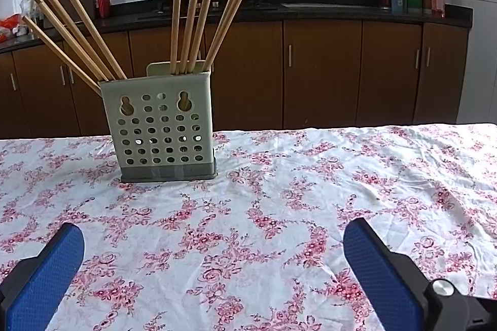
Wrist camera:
Would the centre of the photo get closer to the perforated cream holder at (160, 114) if the perforated cream holder at (160, 114) were nudged slightly leftward?
A. yes B. no
B
The perforated cream holder at (160, 114) would end up on which side, right or left, if the picture were turned through 180°?
A. right B. left
A
